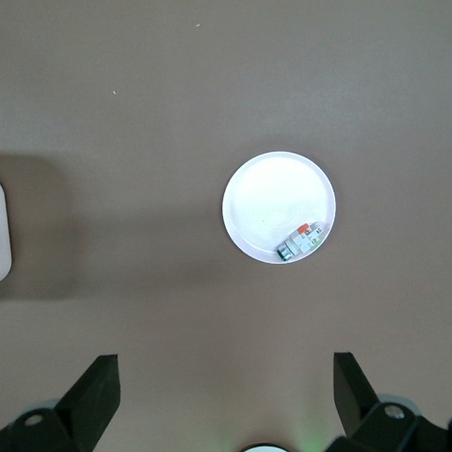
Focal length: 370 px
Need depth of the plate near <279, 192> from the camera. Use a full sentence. Seen from the camera, the plate near <279, 192> lies at a depth of 23.8 in.
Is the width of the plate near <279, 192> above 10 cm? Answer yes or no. Yes
